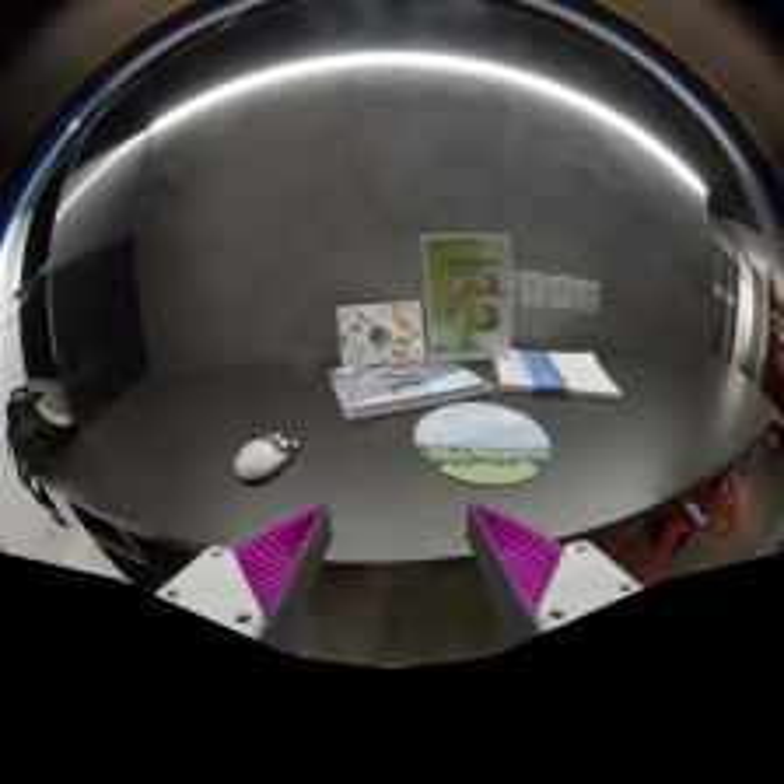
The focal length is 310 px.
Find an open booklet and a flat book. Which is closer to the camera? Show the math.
Open booklet: pixel (397, 365), depth ≈ 73.3 cm
Flat book: pixel (554, 372), depth ≈ 64.9 cm
Compare the depths: 64.9 < 73.3
Closer to the camera: flat book
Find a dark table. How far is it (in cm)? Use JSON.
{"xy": [211, 414], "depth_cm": 56.4}
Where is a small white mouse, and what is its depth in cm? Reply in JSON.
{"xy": [267, 456], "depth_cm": 39.5}
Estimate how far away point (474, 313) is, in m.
0.707
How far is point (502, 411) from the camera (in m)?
0.537
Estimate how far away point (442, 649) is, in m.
0.768
